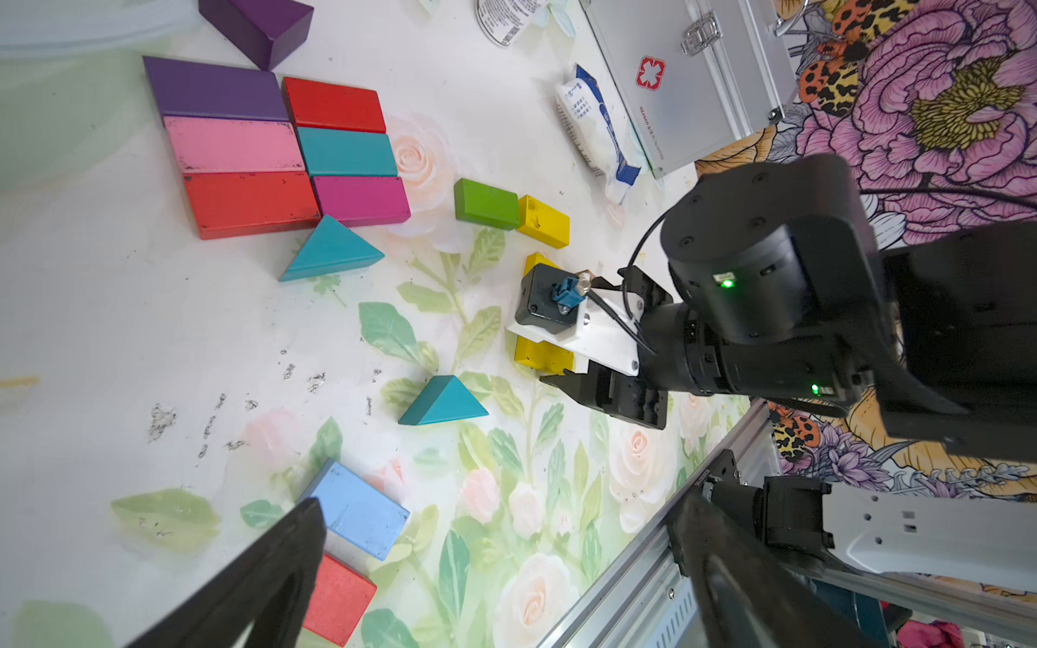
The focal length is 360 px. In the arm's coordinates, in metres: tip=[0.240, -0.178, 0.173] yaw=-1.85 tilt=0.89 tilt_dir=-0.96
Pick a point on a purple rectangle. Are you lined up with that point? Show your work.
Purple rectangle: at (196, 88)
Going straight down, the gripper lands at: (340, 441)
Gap right in the image ≈ -0.089 m
Gap up in the image ≈ 0.180 m
Image right, in the arm's axes = (cos(yaw), sin(yaw)) = (cos(-1.85), sin(-1.85)) = (-0.276, -0.961)
Image up, in the arm's axes = (-sin(yaw), cos(yaw)) = (0.961, -0.276)
Move = gap right × image right + gap up × image up = -0.089 × (-0.276, -0.961) + 0.180 × (0.961, -0.276) = (0.198, 0.036) m
New position = tip + move = (0.240, -0.178) + (0.198, 0.036) = (0.438, -0.142) m
Distance to move = √(0.198² + 0.036²) = 0.201 m
Lined up (within 0.02 m)? 0.201 ≥ 0.02, so no
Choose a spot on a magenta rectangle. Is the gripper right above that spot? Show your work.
Magenta rectangle: at (362, 201)
Going straight down, the gripper lands at: (340, 441)
Gap right in the image ≈ 0.001 m
Gap up in the image ≈ 0.146 m
Image right, in the arm's axes = (cos(yaw), sin(yaw)) = (cos(-1.85), sin(-1.85)) = (-0.276, -0.961)
Image up, in the arm's axes = (-sin(yaw), cos(yaw)) = (0.961, -0.276)
Move = gap right × image right + gap up × image up = 0.001 × (-0.276, -0.961) + 0.146 × (0.961, -0.276) = (0.140, -0.041) m
New position = tip + move = (0.240, -0.178) + (0.140, -0.041) = (0.380, -0.219) m
Distance to move = √(0.140² + (-0.041)²) = 0.146 m
Lined up (within 0.02 m)? 0.146 ≥ 0.02, so no
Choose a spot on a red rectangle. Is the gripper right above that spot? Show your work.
Red rectangle: at (239, 203)
Going straight down, the gripper lands at: (340, 441)
Gap right in the image ≈ -0.064 m
Gap up in the image ≈ 0.125 m
Image right, in the arm's axes = (cos(yaw), sin(yaw)) = (cos(-1.85), sin(-1.85)) = (-0.276, -0.961)
Image up, in the arm's axes = (-sin(yaw), cos(yaw)) = (0.961, -0.276)
Move = gap right × image right + gap up × image up = -0.064 × (-0.276, -0.961) + 0.125 × (0.961, -0.276) = (0.138, 0.027) m
New position = tip + move = (0.240, -0.178) + (0.138, 0.027) = (0.378, -0.151) m
Distance to move = √(0.138² + 0.027²) = 0.141 m
Lined up (within 0.02 m)? 0.141 ≥ 0.02, so no
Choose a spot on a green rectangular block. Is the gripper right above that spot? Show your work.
Green rectangular block: at (487, 206)
Going straight down, the gripper lands at: (340, 441)
Gap right in the image ≈ 0.105 m
Gap up in the image ≈ 0.175 m
Image right, in the arm's axes = (cos(yaw), sin(yaw)) = (cos(-1.85), sin(-1.85)) = (-0.276, -0.961)
Image up, in the arm's axes = (-sin(yaw), cos(yaw)) = (0.961, -0.276)
Move = gap right × image right + gap up × image up = 0.105 × (-0.276, -0.961) + 0.175 × (0.961, -0.276) = (0.139, -0.149) m
New position = tip + move = (0.240, -0.178) + (0.139, -0.149) = (0.379, -0.327) m
Distance to move = √(0.139² + (-0.149)²) = 0.204 m
Lined up (within 0.02 m)? 0.204 ≥ 0.02, so no
